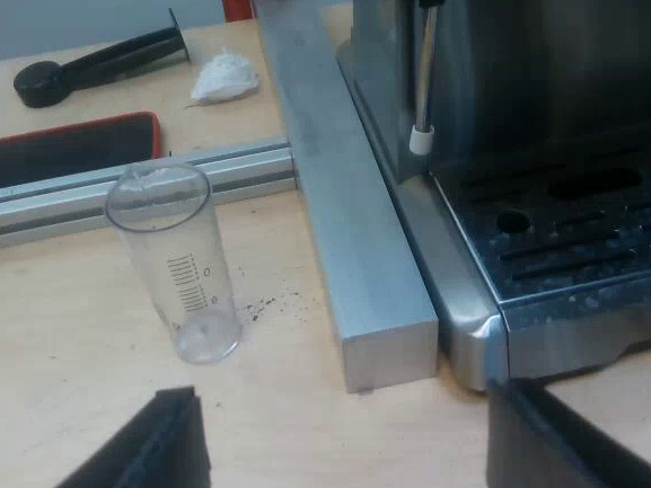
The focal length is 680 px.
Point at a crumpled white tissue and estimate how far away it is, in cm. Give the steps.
Position in the image: (223, 77)
Opposite edges: (195, 81), (254, 70)
Size in pixels = √((254 − 195)² + (81 − 70)²) = 60 px
Actual size ≈ 5.2 cm
Depth = focal length × actual size / size in pixels = 680 × 5.2 / 60 = 58.9 cm
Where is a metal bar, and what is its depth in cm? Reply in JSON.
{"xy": [348, 215], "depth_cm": 40.2}
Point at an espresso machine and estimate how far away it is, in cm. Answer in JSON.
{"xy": [539, 159], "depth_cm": 41.6}
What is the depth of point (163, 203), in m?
0.368
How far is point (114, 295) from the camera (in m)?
0.450
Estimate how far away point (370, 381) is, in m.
0.375
